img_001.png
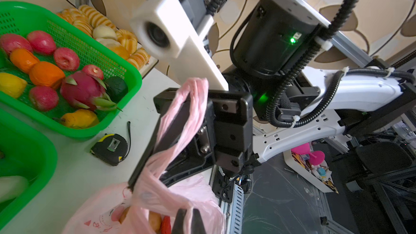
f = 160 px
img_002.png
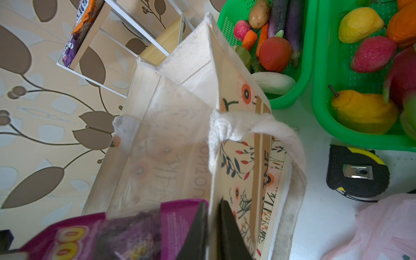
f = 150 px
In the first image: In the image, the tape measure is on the left.
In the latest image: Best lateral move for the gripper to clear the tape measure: left.
